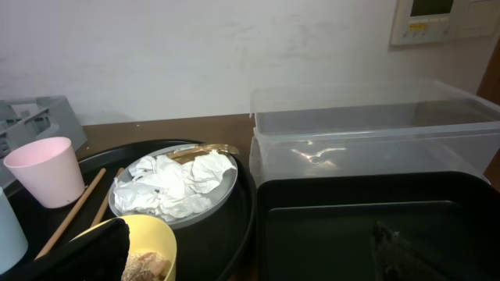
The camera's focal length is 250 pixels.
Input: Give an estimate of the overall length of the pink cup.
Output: ~0.103 meters
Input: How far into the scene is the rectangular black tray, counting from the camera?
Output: ~0.300 meters
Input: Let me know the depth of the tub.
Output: ~0.296 meters
